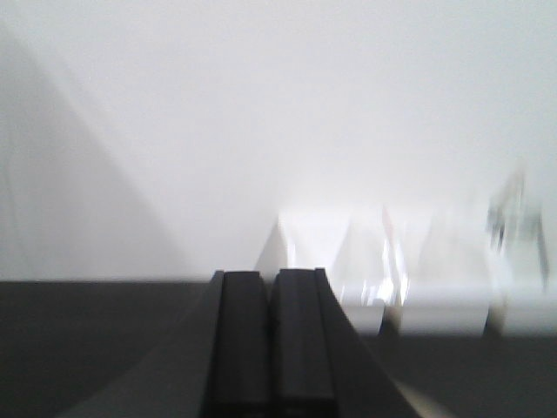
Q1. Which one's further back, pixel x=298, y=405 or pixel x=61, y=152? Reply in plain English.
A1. The more distant is pixel x=61, y=152.

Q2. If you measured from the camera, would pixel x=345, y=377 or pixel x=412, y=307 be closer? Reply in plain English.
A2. Pixel x=345, y=377, I think.

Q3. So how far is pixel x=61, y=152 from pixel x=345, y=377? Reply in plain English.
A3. I'd say 81.9 cm.

